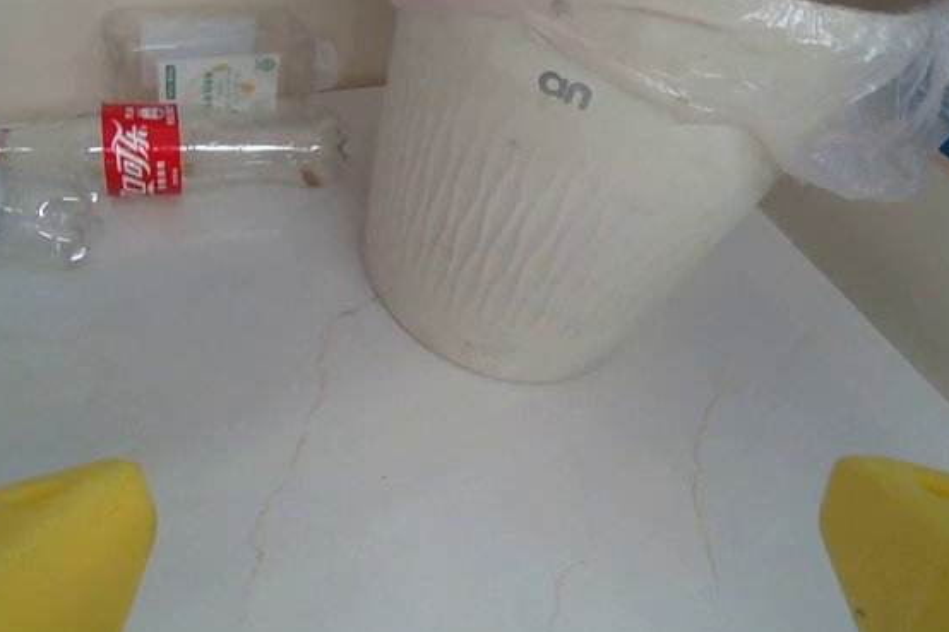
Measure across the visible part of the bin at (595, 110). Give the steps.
True size ~ 26.8 cm
Opposite edges: (386, 107), (943, 107)
Size in the image = 943 - 386 = 557 px
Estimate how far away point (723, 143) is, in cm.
28.5
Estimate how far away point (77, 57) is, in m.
0.47
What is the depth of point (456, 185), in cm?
35.0
